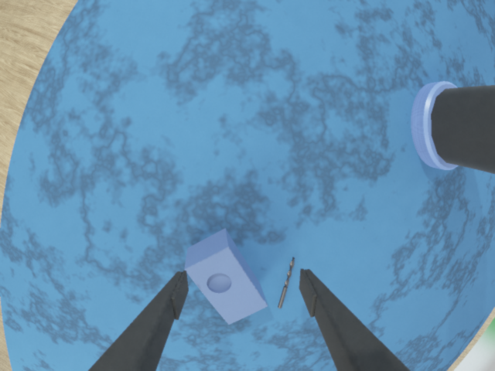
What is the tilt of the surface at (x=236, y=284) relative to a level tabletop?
0°.
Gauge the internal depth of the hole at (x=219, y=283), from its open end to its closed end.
0.3 centimetres.
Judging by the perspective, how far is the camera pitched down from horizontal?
75°.
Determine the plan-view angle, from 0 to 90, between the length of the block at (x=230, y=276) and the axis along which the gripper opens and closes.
63°.
